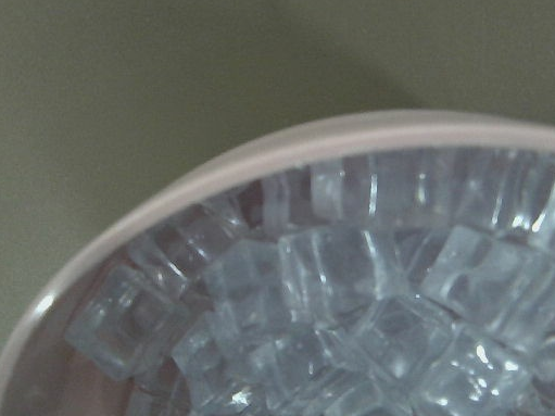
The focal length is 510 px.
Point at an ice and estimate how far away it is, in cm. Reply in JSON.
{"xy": [127, 328], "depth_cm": 13.5}
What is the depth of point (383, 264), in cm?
12.9
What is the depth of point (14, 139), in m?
0.191
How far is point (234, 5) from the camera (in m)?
0.168
